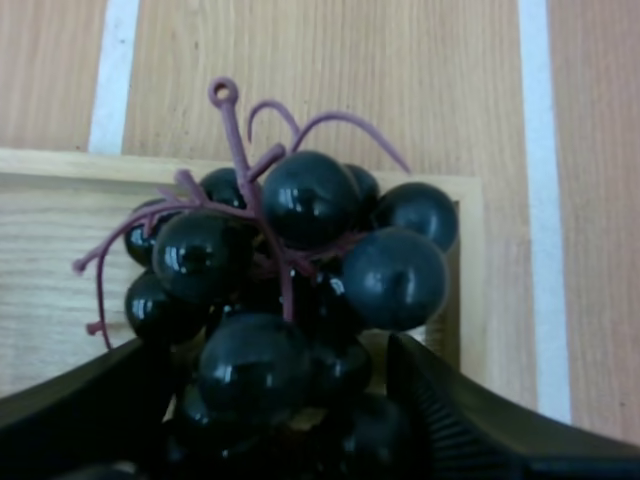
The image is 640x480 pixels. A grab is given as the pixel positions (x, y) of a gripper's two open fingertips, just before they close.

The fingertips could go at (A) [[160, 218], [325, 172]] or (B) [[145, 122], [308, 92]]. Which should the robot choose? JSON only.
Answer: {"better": "B", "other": "blocked"}

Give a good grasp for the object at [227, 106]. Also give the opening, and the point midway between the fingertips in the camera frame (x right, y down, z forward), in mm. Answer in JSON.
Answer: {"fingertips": [[195, 156], [285, 124]], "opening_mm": 30, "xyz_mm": [-26, -32, 120]}

